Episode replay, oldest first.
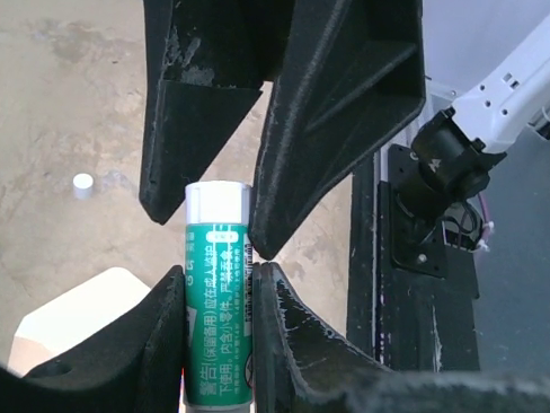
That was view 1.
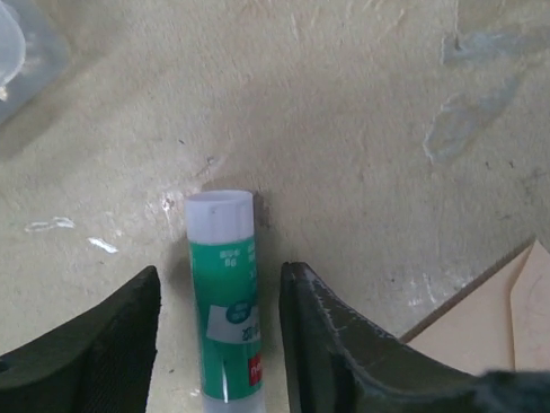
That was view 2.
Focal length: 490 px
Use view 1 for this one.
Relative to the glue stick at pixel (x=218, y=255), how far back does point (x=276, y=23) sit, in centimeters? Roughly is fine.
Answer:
4
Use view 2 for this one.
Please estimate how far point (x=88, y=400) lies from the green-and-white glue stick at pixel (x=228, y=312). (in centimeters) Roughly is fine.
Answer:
6
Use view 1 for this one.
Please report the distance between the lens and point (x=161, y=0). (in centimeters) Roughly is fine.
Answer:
15
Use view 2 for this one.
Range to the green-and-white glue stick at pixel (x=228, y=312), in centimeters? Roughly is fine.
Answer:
14
